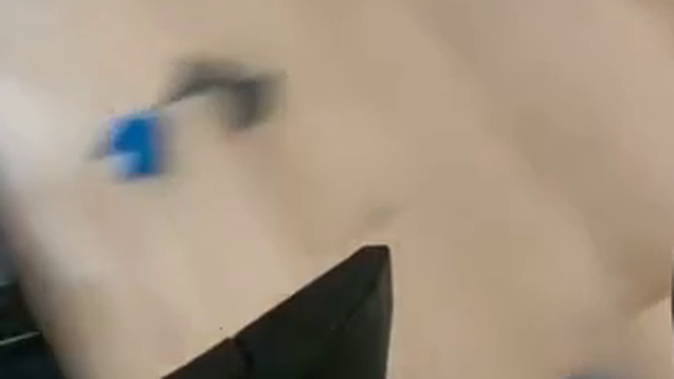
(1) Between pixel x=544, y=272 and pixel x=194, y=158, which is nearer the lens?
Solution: Pixel x=544, y=272 is closer.
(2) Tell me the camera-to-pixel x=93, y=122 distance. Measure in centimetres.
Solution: Roughly 52.2 centimeters from the viewpoint.
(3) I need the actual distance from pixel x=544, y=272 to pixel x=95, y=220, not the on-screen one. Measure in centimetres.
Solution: Around 31.0 centimeters, point to point.
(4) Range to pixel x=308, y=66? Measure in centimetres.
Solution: 42.4 centimeters, roughly.
